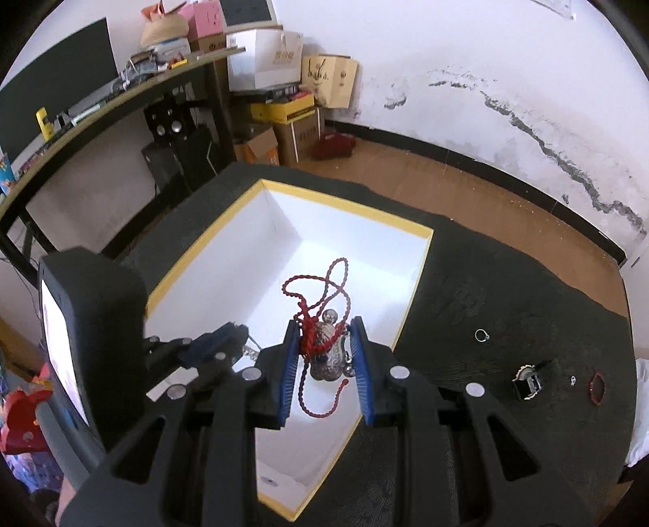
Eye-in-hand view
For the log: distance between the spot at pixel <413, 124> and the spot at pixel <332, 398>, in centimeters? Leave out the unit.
154.3

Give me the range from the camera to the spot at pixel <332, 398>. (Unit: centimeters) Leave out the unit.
25.7

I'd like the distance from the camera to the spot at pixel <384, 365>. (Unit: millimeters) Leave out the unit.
85

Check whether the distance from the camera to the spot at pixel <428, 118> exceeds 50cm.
Yes.

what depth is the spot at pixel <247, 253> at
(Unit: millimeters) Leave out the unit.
365

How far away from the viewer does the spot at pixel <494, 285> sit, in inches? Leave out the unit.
13.1

